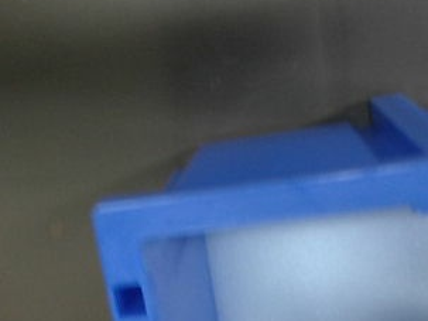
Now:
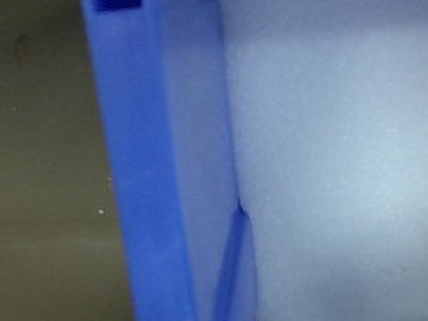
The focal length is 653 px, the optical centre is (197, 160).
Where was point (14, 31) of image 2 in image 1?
[46, 215]
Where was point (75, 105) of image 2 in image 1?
[95, 267]
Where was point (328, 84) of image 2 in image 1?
[283, 260]
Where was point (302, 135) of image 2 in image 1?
[267, 296]
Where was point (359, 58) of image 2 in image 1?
[305, 242]
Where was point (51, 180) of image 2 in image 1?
out of view
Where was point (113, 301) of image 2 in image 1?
out of view
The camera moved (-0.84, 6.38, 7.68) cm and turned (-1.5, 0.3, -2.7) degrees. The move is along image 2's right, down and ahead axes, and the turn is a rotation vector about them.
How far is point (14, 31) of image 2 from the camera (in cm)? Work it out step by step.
In image 1: (46, 215)
Lens distortion: small
Without the rotation = (46, 215) rotated by (1.5, -0.3, 2.7) degrees = (41, 191)
Parallax in y = 191 - 31 = 160 px
Pixels from centre = 191 - 160 = 31 px
Depth = (focal length * move down - pixels from centre * move ahead) / parallax = (653 * 6.38 - 31 * 7.68) / 160 = (4166.14 - 238.08) / 160 = 3928.06 / 160 = 24.6 cm
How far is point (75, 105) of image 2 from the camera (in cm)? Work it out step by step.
In image 1: (95, 267)
Lens distortion: small
Without the rotation = (95, 267) rotated by (1.5, -0.3, 2.7) degrees = (87, 245)
Parallax in y = 245 - 105 = 140 px
Pixels from centre = 245 - 160 = 85 px
Depth = (focal length * move down - pixels from centre * move ahead) / parallax = (653 * 6.38 - 85 * 7.68) / 140 = (4166.14 - 652.8) / 140 = 3513.34 / 140 = 25.1 cm
